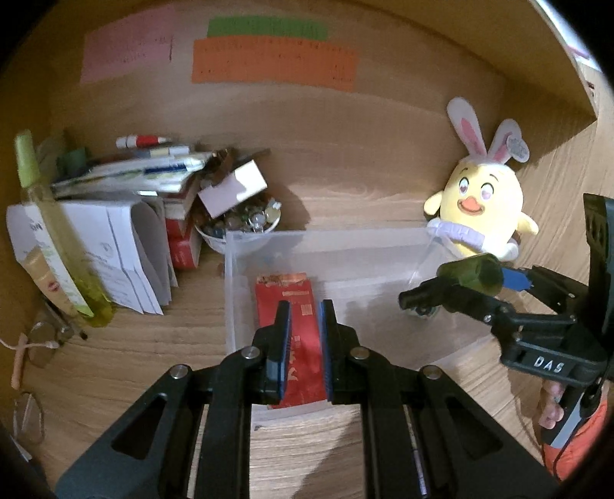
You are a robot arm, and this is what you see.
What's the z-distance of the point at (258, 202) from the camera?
29.2 centimetres
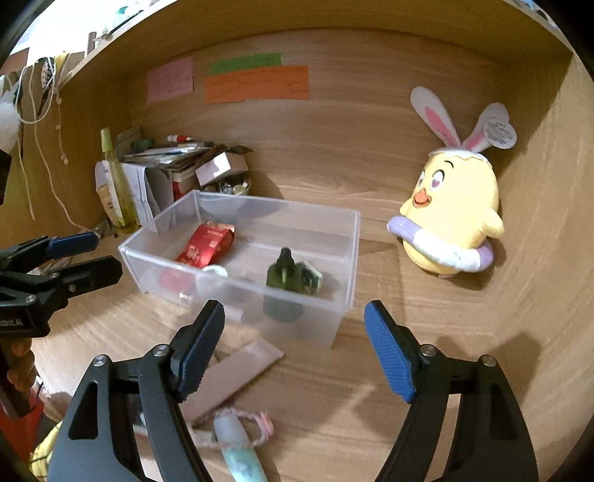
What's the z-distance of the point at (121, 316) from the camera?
22.3 centimetres
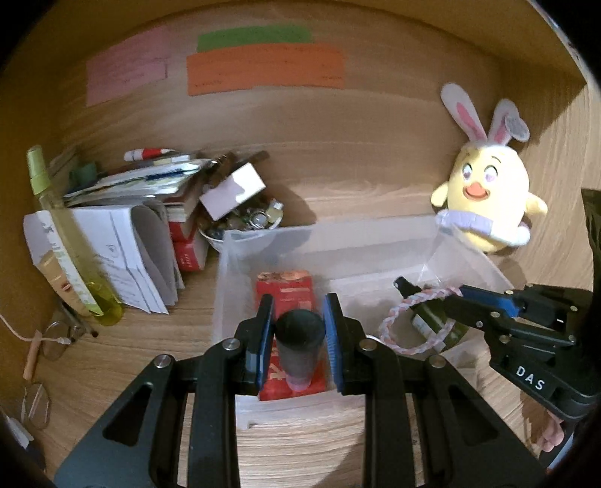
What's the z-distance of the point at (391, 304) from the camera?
23.7 centimetres
